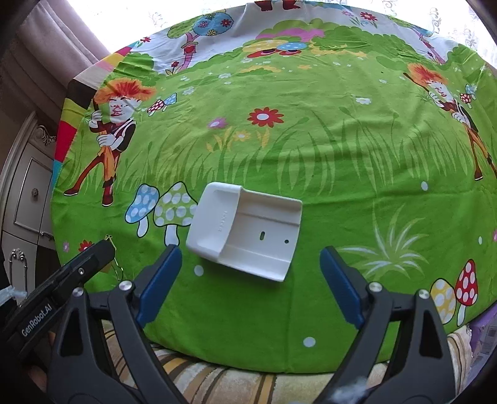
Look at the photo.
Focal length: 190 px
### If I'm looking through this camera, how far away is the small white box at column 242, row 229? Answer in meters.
~0.159 m

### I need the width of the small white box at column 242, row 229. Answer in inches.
~3.3 in

